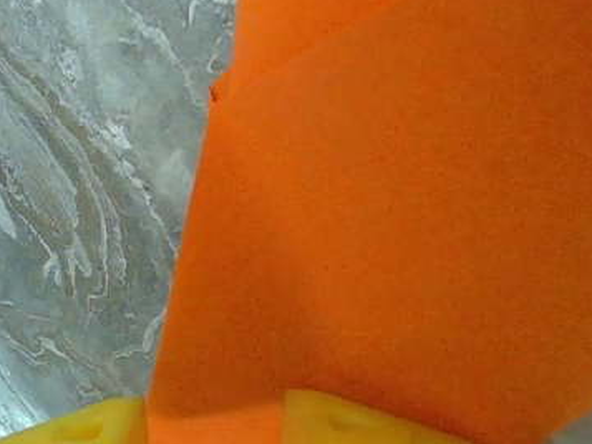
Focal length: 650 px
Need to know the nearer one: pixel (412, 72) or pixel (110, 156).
pixel (412, 72)
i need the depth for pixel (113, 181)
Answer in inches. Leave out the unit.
4.2
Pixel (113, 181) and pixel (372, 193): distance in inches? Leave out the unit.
2.1
